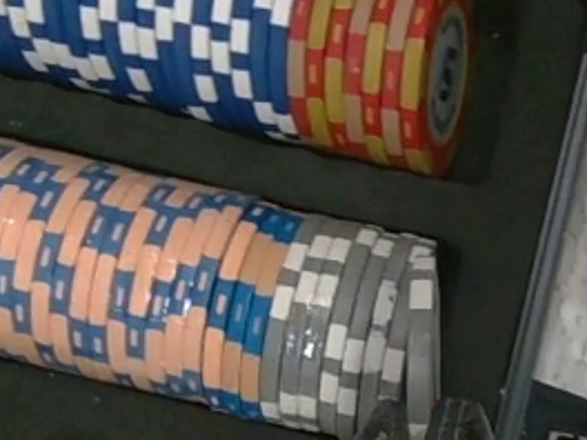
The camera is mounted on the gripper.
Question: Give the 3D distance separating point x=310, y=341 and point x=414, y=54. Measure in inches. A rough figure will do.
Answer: Approximately 2 inches

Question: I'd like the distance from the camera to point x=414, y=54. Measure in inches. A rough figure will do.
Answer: Approximately 7 inches

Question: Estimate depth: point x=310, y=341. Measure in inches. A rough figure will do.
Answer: Approximately 6 inches

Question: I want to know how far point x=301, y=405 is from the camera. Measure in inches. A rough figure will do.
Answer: Approximately 7 inches

